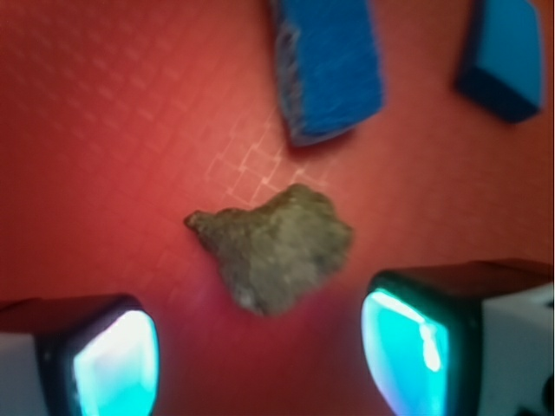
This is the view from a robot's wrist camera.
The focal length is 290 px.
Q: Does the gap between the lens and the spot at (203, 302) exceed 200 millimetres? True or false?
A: False.
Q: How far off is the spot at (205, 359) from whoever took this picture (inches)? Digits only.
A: 3
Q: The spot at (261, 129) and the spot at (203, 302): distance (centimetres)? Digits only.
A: 6
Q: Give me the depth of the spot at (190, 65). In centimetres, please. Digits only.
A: 10
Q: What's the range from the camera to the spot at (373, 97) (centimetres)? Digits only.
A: 8
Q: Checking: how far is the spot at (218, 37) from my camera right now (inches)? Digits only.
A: 4
